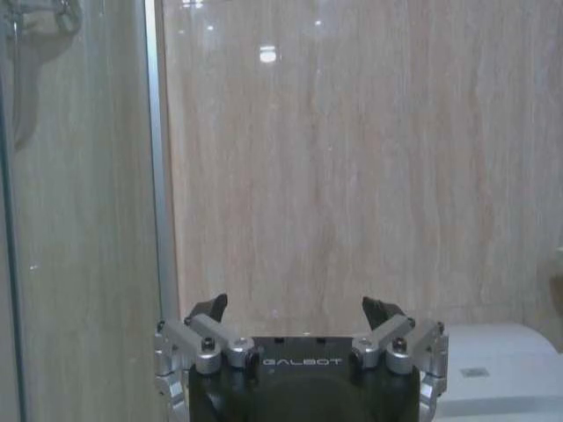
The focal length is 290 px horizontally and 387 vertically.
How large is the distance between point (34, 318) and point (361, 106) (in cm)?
86.5

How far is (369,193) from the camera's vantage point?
27.28 inches

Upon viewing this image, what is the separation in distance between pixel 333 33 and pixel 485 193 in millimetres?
476

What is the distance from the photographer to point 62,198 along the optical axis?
676 millimetres

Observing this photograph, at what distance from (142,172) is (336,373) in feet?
2.185

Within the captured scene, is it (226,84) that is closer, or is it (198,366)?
(198,366)

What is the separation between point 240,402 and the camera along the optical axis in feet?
0.353

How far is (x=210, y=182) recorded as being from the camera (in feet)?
2.249

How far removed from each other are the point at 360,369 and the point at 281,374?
3.4cm

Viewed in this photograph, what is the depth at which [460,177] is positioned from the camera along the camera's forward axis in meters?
0.696

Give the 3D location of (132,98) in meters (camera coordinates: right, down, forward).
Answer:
(-0.358, -0.207, 0.665)

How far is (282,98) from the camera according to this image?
2.269ft

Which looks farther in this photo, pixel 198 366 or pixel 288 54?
pixel 288 54

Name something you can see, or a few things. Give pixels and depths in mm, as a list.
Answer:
- white tank [497, 370]: 419 mm

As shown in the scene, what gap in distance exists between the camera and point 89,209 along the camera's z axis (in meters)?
0.679

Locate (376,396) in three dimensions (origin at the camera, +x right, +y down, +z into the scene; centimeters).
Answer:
(3.5, 5.2, 10.8)

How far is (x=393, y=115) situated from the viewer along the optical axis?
0.696 m
